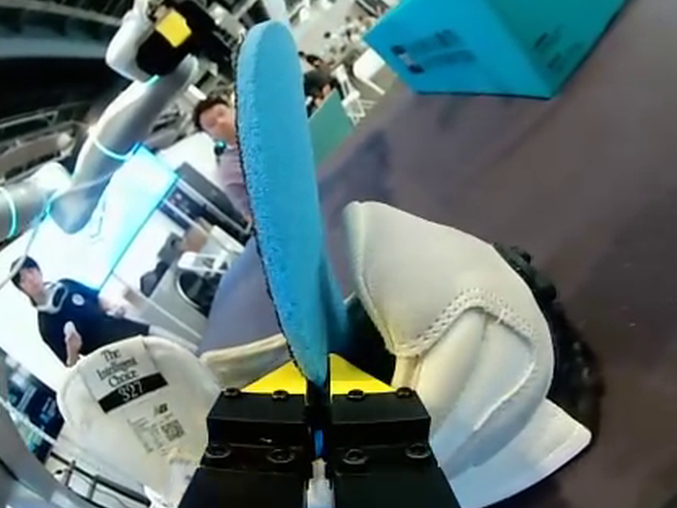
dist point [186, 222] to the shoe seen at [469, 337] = 436 centimetres
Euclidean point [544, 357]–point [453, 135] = 32 centimetres
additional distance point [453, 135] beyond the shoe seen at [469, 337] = 26 centimetres
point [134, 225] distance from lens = 202 centimetres
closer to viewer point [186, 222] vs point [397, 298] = point [397, 298]
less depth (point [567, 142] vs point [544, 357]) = point [544, 357]
